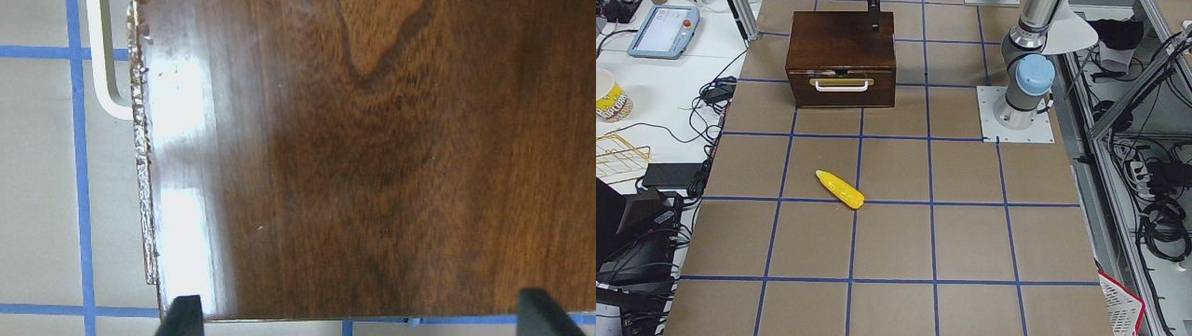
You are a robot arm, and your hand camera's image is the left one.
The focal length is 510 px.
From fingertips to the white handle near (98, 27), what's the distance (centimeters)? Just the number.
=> 20.5
